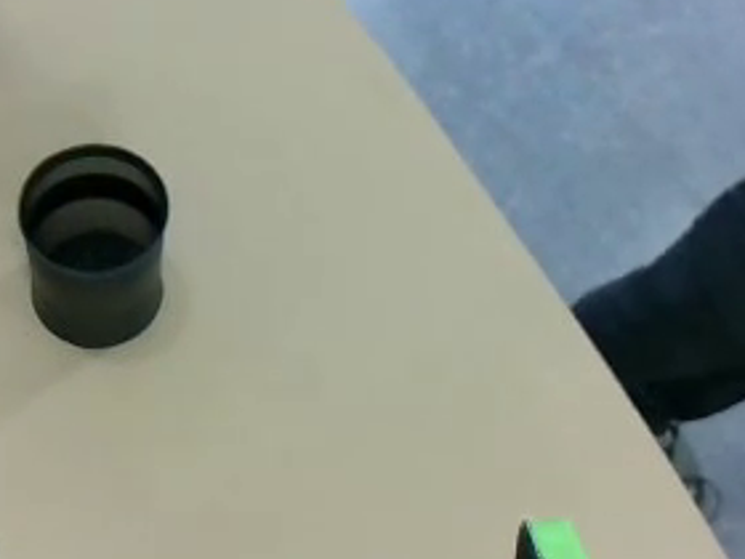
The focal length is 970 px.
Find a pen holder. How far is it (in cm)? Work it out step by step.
Location: (94, 203)
Edge pixels: (93, 145), (93, 347)
Size in the image = 347 - 145 = 202 px
Actual size ≈ 12.2 cm
Depth = focal length · actual size / size in the image = 970 · 12.2 / 202 = 58.6 cm
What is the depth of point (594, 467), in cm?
57.8
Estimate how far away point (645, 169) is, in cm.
191.6
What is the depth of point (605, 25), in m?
2.11
